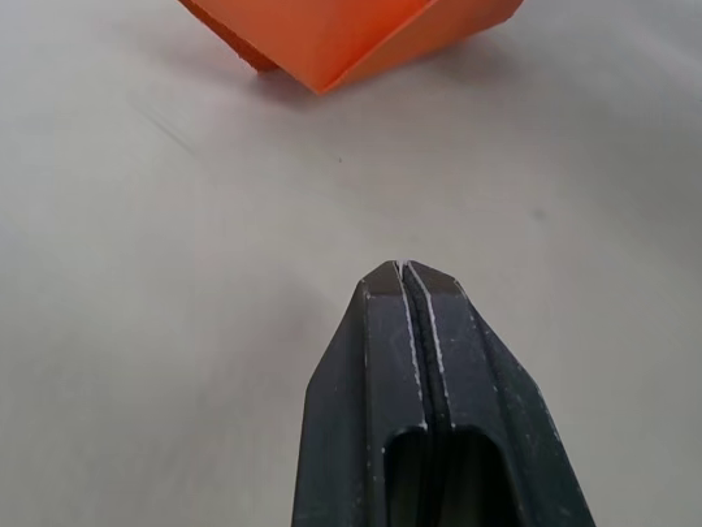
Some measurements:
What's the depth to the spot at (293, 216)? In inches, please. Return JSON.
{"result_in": 6.0}
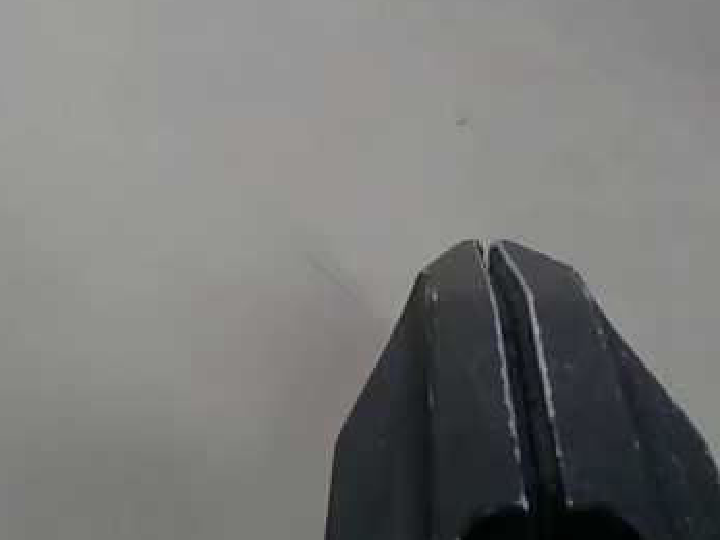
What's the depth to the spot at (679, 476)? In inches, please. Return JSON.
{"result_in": 2.4}
